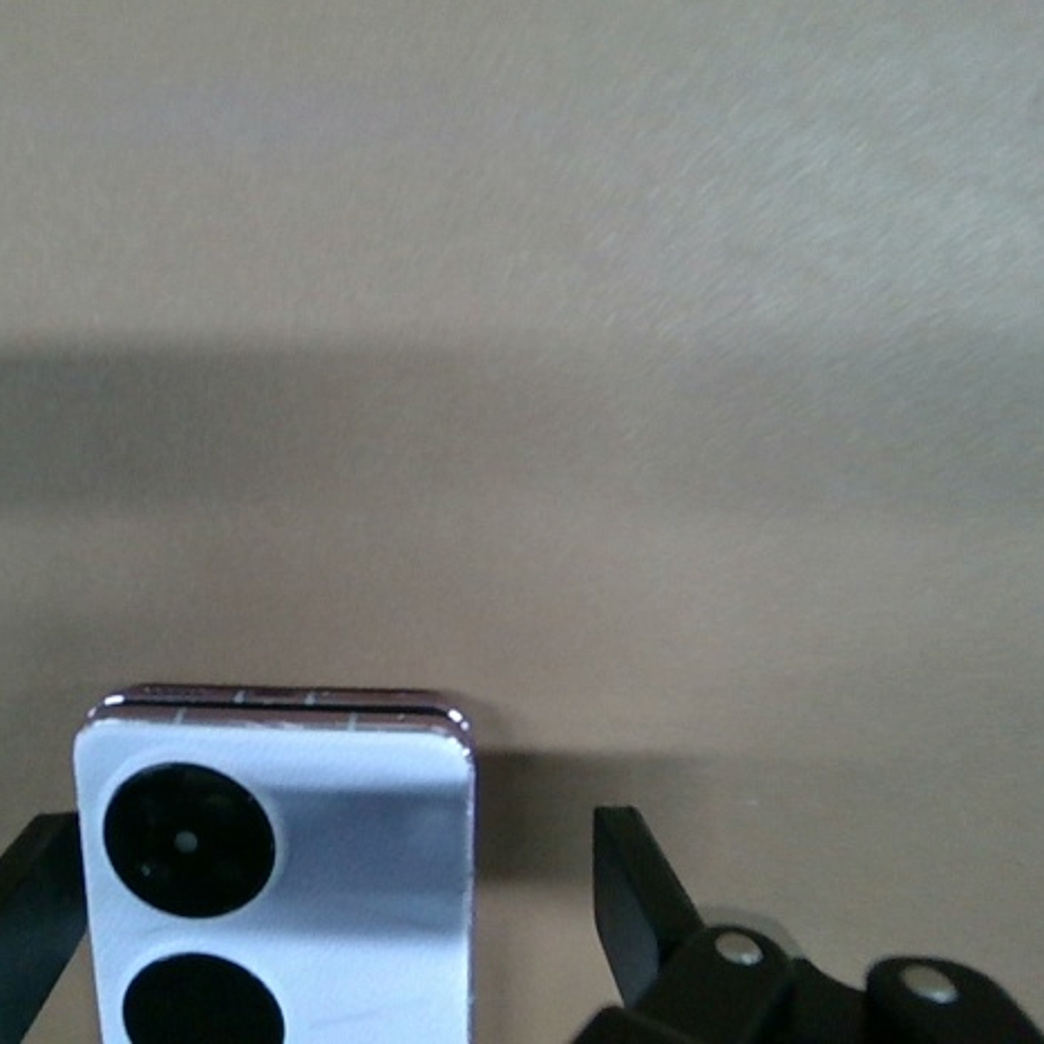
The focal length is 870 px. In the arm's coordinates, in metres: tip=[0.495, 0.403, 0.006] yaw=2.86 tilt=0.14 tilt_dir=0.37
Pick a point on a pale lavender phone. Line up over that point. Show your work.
Pale lavender phone: at (282, 868)
Spot straight below the gripper: (339, 825)
Error right in the image ≈ -0.007 m
Error up in the image ≈ 0.000 m
Image right, in the arm's axes = (cos(yaw), sin(yaw)) = (cos(2.86), sin(2.86)) = (-0.961, 0.278)
Image up, in the arm's axes = (-sin(yaw), cos(yaw)) = (-0.278, -0.961)
Move = error right × image right + error up × image up = -0.007 × (-0.961, 0.278) + 0.000 × (-0.278, -0.961) = (0.007, -0.002) m
Target = tip + move = (0.495, 0.403) + (0.007, -0.002) = (0.502, 0.401) m
Length of the move = √(0.007² + (-0.002)²) = 0.007 m
Lined up to begin with (within 0.02 m)? 0.007 < 0.02, so yes
